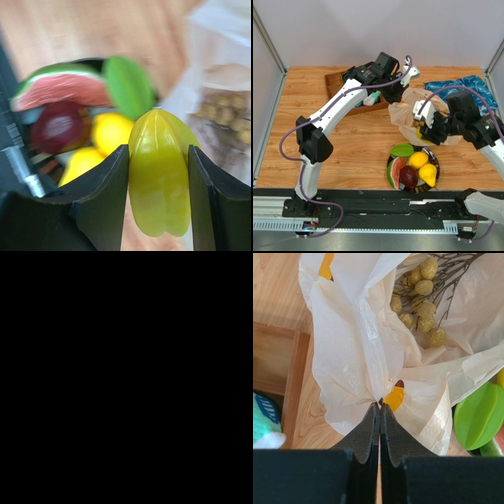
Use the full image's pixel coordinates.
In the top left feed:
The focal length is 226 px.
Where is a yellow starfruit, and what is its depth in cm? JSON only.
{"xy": [160, 182], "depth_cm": 13.3}
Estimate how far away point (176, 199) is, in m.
0.136
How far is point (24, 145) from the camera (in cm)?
34.8
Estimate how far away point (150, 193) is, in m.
0.135
